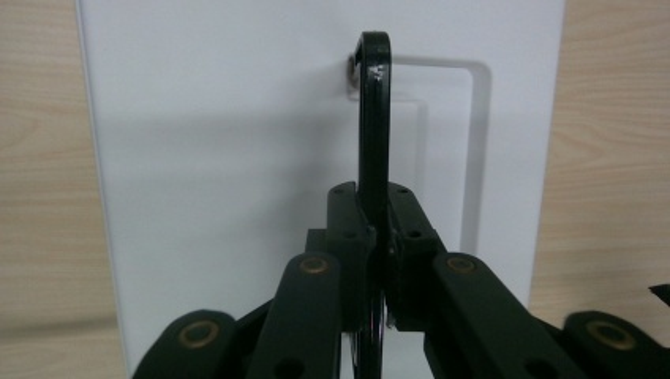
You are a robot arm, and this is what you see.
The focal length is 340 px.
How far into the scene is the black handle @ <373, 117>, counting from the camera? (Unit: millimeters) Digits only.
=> 89
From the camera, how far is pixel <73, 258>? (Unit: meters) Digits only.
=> 0.264
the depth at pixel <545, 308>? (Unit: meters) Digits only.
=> 0.380
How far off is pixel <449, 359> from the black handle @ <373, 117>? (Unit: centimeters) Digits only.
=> 5.8
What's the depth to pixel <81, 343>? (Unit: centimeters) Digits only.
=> 27.9
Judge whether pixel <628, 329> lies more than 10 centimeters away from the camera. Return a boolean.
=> False
